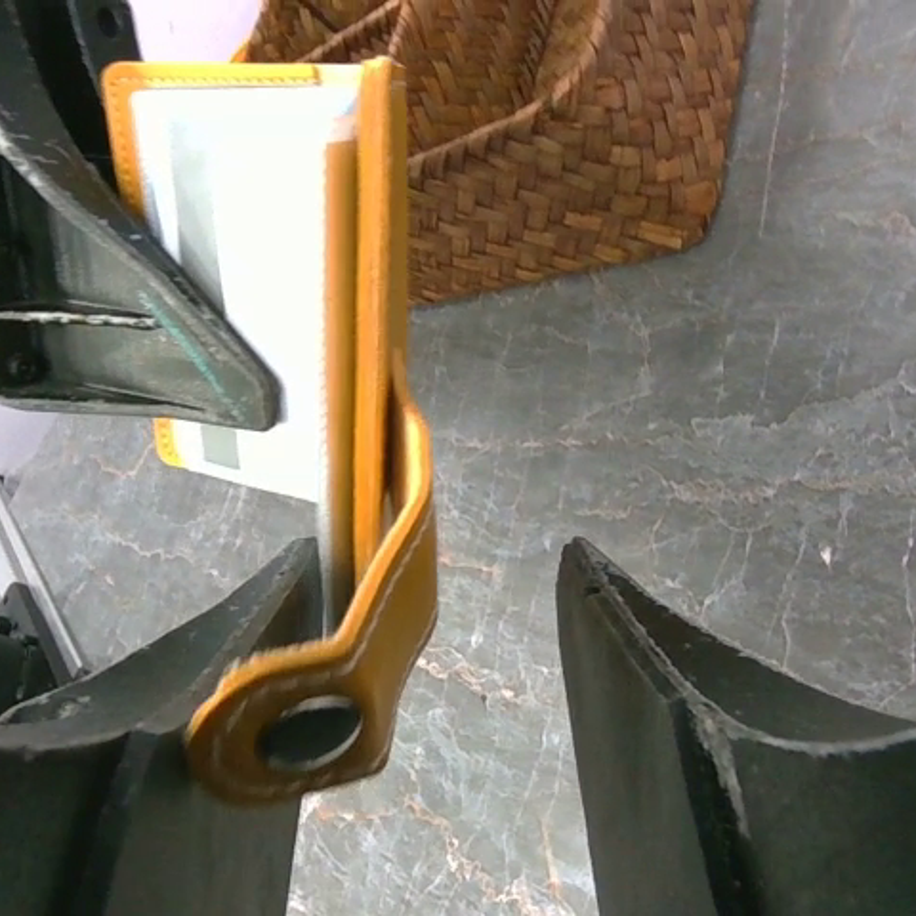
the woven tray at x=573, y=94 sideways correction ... 37 mm to the right
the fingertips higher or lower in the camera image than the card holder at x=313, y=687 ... Higher
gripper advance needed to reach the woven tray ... 148 mm
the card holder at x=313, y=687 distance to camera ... 86 mm
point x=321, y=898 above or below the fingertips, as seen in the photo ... Below
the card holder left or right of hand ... Left
